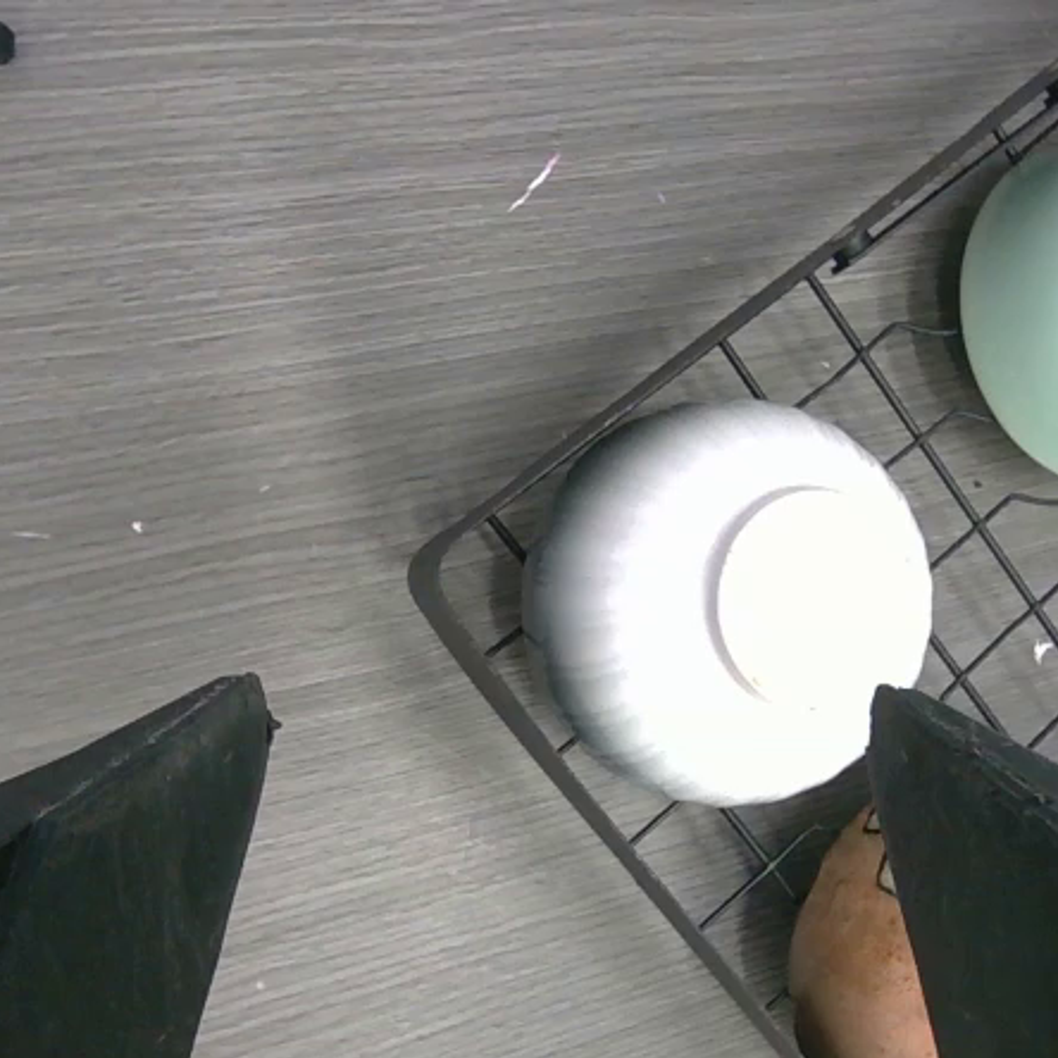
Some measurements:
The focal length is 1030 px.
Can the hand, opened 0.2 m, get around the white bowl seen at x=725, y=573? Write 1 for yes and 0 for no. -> 1
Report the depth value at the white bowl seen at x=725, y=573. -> 0.242 m
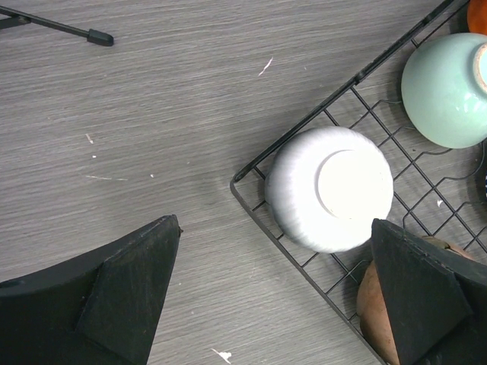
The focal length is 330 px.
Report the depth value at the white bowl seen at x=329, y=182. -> 0.251 m
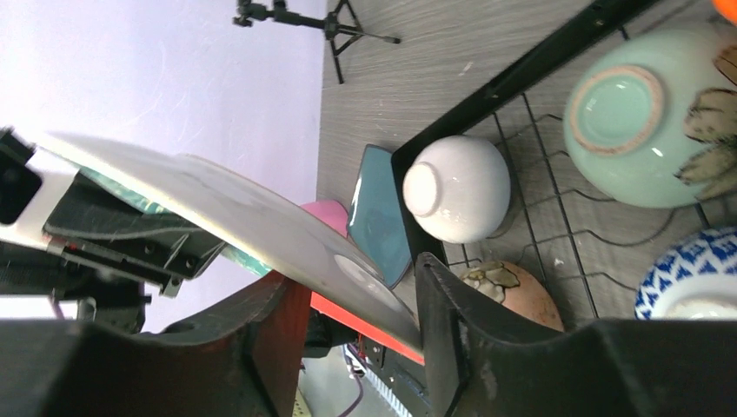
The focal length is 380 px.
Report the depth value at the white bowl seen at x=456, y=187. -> 0.350 m
